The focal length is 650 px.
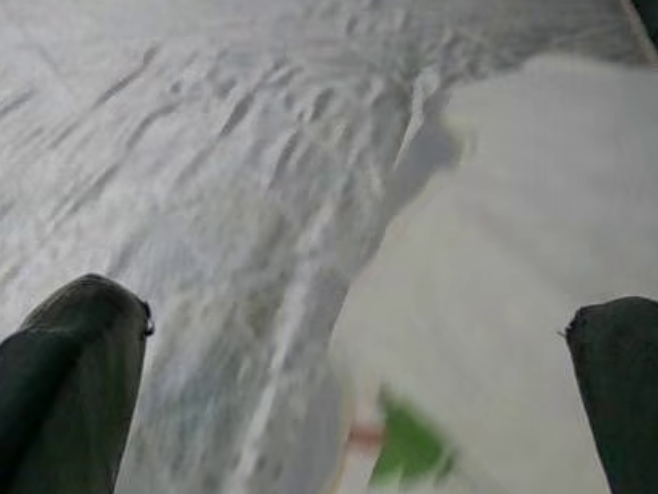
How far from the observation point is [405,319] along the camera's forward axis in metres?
0.297

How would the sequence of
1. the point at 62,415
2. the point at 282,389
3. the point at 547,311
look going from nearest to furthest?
the point at 62,415, the point at 547,311, the point at 282,389

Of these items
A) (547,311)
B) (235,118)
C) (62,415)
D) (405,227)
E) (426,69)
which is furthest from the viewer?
(426,69)

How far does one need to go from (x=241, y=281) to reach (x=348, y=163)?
20.7 centimetres

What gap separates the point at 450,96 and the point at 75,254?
1.042 feet

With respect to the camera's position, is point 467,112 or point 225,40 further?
point 225,40

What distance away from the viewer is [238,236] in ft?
1.781

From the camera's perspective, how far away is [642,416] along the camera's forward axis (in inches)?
3.29

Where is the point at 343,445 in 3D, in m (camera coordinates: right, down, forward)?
(0.006, 0.081, 0.262)

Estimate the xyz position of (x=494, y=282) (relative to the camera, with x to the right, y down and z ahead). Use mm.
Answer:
(73, 16, 290)

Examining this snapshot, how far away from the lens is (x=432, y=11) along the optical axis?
1017mm

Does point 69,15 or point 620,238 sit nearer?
point 620,238

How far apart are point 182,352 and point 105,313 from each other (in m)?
0.363

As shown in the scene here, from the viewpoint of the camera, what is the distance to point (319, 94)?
2.521 feet

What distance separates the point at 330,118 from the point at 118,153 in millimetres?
232

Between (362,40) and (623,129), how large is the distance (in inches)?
23.05

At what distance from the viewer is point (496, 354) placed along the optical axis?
259mm

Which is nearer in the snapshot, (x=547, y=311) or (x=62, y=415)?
(x=62, y=415)

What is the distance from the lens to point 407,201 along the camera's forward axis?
39.4 centimetres

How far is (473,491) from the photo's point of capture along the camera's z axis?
221mm

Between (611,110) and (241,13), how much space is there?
0.670 meters

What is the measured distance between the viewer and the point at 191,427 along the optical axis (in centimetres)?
39.2

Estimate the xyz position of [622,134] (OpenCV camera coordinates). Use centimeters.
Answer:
(16.2, -6.1, 36.8)
